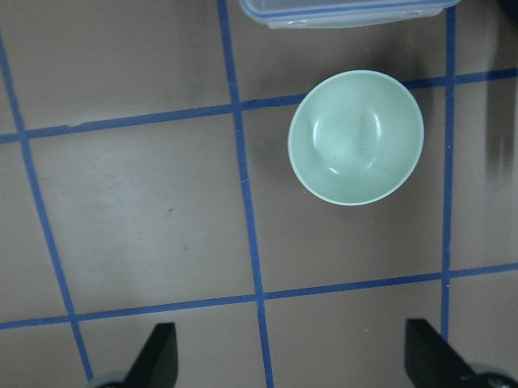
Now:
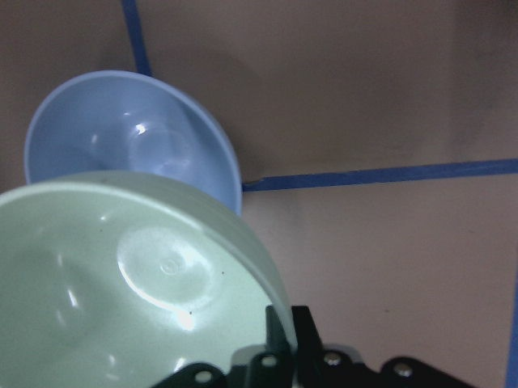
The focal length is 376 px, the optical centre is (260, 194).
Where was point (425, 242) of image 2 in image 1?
[175, 158]
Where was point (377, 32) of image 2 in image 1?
[126, 35]
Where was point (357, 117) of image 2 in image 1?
[123, 83]
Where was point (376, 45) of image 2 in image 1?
[127, 42]
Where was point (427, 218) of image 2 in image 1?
[174, 143]
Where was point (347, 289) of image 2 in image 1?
[136, 195]
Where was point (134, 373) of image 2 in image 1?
out of view
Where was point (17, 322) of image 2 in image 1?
out of view
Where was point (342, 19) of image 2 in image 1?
[107, 27]
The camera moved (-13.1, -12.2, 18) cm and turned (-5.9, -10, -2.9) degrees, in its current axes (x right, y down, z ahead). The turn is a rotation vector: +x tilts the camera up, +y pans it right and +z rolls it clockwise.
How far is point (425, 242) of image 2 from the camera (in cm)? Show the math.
In image 1: (175, 158)
Lens distortion: small
Without the rotation = (175, 158) rotated by (5.9, 10, 2.9) degrees = (244, 117)
Parallax in x = 244 - 425 = -181 px
Pixels from centre = 244 - 260 = -16 px
Depth = (focal length * move right - pixels from centre * move ahead) / parallax = (376 * (-13.1) - (-16) * 18) / (-181) = (-4925.6 - (-288)) / (-181) = -4637.6 / (-181) = 25.6 cm
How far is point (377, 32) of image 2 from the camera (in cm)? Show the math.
In image 1: (126, 35)
Lens distortion: small
Without the rotation = (126, 35) rotated by (5.9, 10, 2.9) degrees = (201, -10)
Parallax in x = 201 - 377 = -176 px
Pixels from centre = 201 - 260 = -59 px
Depth = (focal length * move right - pixels from centre * move ahead) / parallax = (376 * (-13.1) - (-59) * 18) / (-176) = (-4925.6 - (-1062)) / (-176) = -3863.6 / (-176) = 22.0 cm
